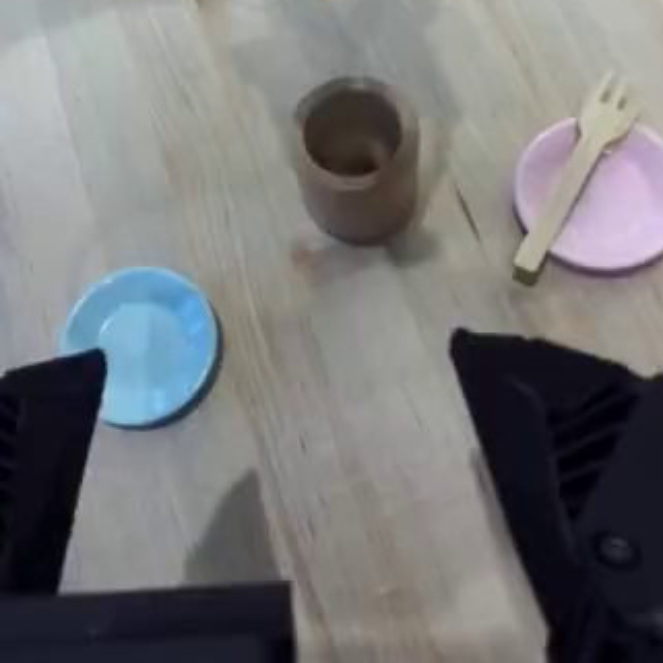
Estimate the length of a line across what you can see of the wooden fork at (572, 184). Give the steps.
Actual size ≈ 11.2 cm
Endpoints: (523, 284), (624, 82)
Apparent size = √((624 - 523)² + (284 - 82)²) = 226 px
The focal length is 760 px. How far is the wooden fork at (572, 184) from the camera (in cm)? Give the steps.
Depth = focal length × actual size / apparent size = 760 × 11.2 / 226 = 37.7 cm
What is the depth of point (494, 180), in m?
0.377
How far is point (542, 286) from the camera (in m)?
0.355
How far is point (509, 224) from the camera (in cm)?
36.8
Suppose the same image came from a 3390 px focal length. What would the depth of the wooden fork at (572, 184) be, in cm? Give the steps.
Depth = focal length × actual size / apparent size = 3390 × 11.2 / 226 = 168.0 cm
